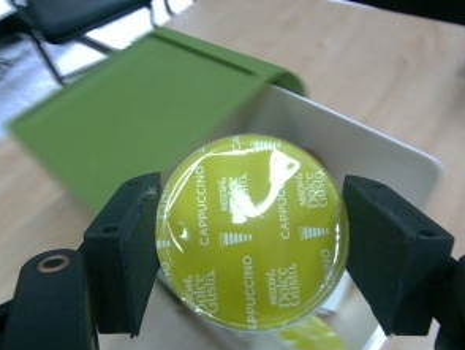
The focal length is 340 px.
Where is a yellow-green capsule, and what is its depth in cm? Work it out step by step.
Position in the image: (250, 230)
Edges: (155, 232), (347, 232)
Size in the image = 347 - 155 = 192 px
True size ≈ 5.1 cm
Depth = focal length × true size / size in the image = 340 × 5.1 / 192 = 9.0 cm
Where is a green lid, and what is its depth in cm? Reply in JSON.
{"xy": [146, 102], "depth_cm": 22.6}
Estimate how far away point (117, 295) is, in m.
0.076
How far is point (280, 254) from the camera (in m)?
0.088
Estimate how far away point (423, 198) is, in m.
0.198
